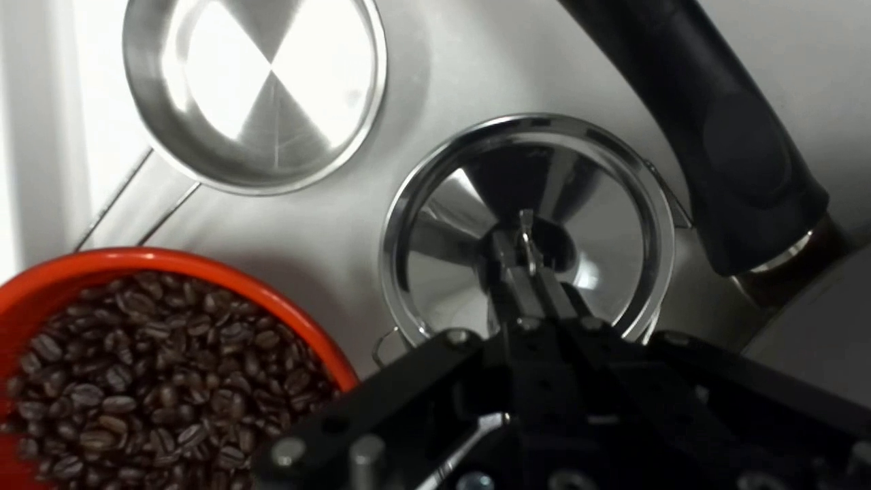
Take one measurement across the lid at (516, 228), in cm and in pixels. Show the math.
Physical size ≈ 10.5 cm
Edges: (383, 232), (672, 224)
Size in pixels = √((672 − 383)² + (232 − 224)²) = 289 px
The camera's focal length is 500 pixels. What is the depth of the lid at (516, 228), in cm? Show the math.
Distance = focal length × physical size ÷ size in pixels = 500 × 10.5 ÷ 289 = 18.2 cm
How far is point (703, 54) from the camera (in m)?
0.134
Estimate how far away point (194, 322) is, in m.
0.201
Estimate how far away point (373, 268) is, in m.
0.222
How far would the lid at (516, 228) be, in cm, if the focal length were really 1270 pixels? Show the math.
Distance = focal length × physical size ÷ size in pixels = 1270 × 10.5 ÷ 289 = 46.1 cm
